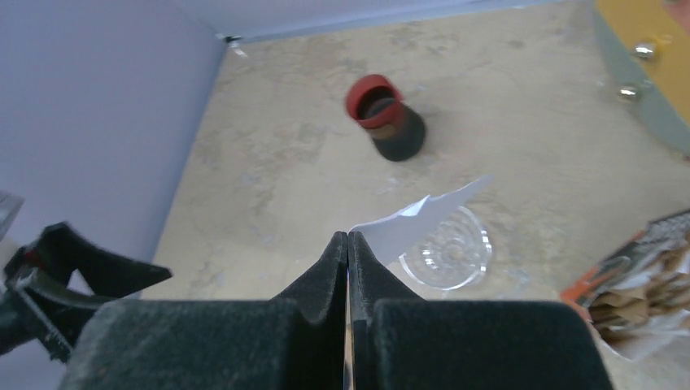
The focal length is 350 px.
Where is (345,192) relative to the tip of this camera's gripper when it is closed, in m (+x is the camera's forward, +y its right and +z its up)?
(0.463, -0.009, 0.030)

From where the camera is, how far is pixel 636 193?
417 millimetres

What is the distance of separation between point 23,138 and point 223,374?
2.724ft

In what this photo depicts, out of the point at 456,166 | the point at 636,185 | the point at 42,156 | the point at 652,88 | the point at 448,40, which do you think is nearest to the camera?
the point at 652,88

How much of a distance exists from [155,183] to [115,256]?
20.06 inches

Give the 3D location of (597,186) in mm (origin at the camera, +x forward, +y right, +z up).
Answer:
(439, 308, 18)

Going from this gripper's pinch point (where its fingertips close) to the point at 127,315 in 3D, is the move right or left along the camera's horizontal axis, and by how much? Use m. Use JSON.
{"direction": "left", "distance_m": 0.020}

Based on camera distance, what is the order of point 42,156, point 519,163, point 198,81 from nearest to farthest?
1. point 519,163
2. point 42,156
3. point 198,81

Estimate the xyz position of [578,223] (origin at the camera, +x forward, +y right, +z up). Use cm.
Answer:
(43.7, 28.3, -2.8)

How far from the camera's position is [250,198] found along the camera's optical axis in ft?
2.354

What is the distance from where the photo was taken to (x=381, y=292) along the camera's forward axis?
8.2 cm

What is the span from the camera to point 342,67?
2.291ft

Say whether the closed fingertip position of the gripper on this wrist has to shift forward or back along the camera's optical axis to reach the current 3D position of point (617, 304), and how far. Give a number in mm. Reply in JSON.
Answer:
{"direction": "forward", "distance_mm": 152}

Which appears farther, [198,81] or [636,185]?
[198,81]

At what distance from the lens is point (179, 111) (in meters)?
0.861

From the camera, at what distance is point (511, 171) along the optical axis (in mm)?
493

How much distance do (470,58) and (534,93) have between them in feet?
0.397

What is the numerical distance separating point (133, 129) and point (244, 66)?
0.291 meters

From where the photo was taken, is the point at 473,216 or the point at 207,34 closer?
the point at 473,216

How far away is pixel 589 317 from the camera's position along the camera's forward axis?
303 mm

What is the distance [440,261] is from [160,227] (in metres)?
0.686

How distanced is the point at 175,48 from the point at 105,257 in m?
0.647

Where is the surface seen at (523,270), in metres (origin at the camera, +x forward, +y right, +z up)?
(0.452, 0.221, -0.090)

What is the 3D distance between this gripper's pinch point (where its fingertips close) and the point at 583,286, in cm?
33.9

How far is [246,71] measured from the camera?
84.0 centimetres

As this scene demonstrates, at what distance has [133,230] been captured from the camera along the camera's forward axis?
799mm

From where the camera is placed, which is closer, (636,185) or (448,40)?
(636,185)
